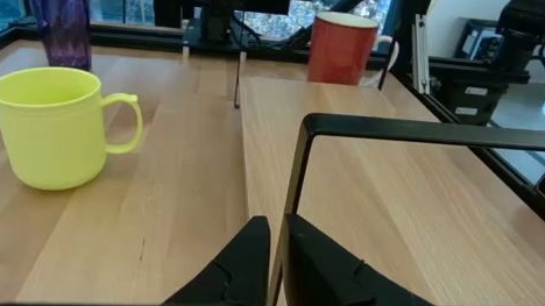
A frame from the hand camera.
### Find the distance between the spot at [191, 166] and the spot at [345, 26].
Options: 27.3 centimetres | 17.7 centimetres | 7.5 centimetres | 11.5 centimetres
27.3 centimetres

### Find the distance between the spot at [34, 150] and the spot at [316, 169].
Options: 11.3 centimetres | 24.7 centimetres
24.7 centimetres

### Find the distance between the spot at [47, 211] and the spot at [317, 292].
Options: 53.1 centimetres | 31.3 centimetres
31.3 centimetres

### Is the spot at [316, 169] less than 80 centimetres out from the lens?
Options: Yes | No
Yes

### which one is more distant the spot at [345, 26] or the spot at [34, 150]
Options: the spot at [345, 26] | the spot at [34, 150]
the spot at [345, 26]

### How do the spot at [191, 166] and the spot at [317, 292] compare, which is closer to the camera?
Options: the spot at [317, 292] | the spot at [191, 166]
the spot at [317, 292]

